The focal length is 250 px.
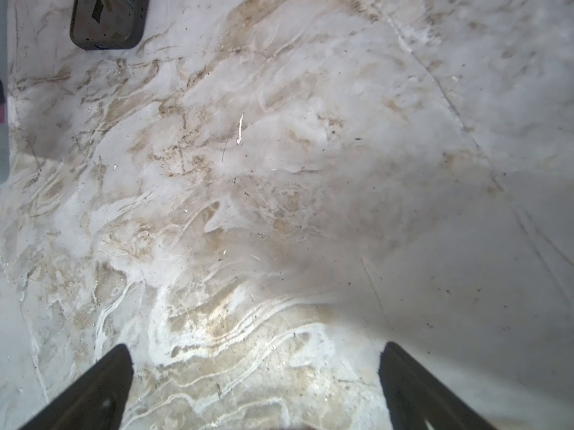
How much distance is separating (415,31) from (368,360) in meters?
0.17

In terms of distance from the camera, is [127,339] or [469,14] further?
[127,339]

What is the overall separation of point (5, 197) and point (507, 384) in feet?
1.31

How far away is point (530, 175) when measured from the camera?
0.13m

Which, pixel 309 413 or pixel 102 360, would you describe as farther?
pixel 309 413

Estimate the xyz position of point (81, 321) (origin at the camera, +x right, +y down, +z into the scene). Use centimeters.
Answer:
(-16.7, 8.2, 19.0)

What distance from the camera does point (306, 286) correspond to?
0.15m

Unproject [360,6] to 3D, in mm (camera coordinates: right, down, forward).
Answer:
(41, -114, 152)

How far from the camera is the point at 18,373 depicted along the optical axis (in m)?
0.20

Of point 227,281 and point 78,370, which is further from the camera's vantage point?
point 78,370

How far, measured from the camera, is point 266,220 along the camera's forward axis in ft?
0.52

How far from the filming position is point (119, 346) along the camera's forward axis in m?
0.08

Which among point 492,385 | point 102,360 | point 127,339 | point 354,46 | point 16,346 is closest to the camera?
point 102,360

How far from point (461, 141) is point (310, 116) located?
0.255ft

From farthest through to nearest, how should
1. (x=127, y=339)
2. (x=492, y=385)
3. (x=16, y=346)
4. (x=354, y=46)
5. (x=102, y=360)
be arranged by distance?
1. (x=16, y=346)
2. (x=127, y=339)
3. (x=354, y=46)
4. (x=492, y=385)
5. (x=102, y=360)

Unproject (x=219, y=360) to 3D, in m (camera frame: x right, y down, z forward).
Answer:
(-0.044, 0.088, 0.162)

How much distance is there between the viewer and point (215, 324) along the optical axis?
16.4 centimetres

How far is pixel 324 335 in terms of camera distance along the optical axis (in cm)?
14.8

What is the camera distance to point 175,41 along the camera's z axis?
181 mm

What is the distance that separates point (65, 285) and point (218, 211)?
0.511ft

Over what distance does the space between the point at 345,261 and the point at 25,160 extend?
11.75 inches

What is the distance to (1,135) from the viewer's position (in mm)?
156

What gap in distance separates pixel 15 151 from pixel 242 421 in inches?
11.97
